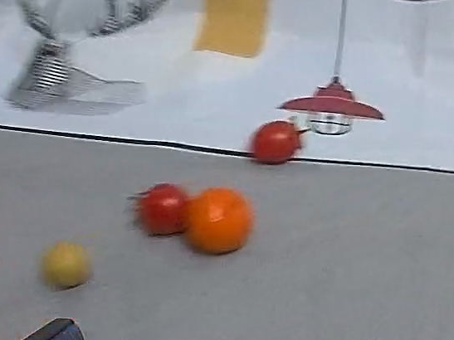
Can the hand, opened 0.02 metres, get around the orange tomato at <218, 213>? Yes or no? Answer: No.
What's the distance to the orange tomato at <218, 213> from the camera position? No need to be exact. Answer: 0.35 metres.
